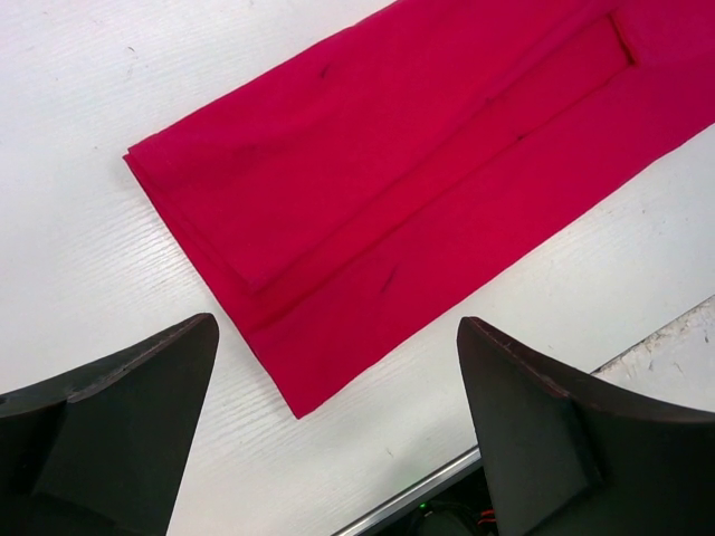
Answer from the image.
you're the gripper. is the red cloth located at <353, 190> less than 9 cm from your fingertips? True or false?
false
